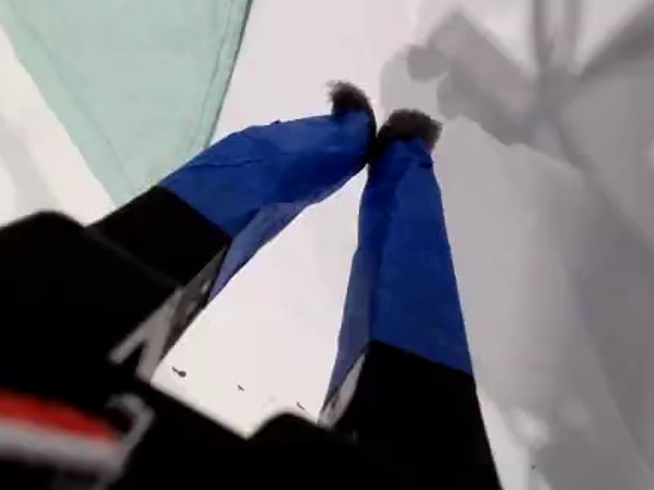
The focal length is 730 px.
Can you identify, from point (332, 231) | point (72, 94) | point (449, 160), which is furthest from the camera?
point (72, 94)

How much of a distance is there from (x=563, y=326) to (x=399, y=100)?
0.08 m

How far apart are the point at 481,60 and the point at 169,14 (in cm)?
15.2

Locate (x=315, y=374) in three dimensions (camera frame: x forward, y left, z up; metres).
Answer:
(0.274, 0.004, -0.048)

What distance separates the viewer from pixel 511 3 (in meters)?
0.17

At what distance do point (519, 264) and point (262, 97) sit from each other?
113mm

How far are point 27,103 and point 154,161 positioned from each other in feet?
0.45

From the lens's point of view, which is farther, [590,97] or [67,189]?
[67,189]

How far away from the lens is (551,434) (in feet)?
0.64

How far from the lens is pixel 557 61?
0.549 ft

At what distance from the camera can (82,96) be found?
363 mm

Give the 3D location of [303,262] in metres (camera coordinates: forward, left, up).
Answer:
(0.262, 0.008, -0.006)

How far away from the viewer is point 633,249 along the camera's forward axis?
165 millimetres

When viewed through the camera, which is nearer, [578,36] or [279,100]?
[578,36]

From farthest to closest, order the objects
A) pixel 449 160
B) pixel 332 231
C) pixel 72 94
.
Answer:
pixel 72 94
pixel 332 231
pixel 449 160

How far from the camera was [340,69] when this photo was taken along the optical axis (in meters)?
0.22

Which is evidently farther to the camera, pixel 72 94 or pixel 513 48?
pixel 72 94

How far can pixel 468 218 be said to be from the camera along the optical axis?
0.653ft

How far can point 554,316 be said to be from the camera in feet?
0.61

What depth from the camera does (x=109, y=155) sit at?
35.8cm

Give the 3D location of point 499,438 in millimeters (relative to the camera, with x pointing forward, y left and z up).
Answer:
(210, -49, -55)

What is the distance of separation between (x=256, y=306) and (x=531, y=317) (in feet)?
0.42

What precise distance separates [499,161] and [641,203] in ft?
0.13
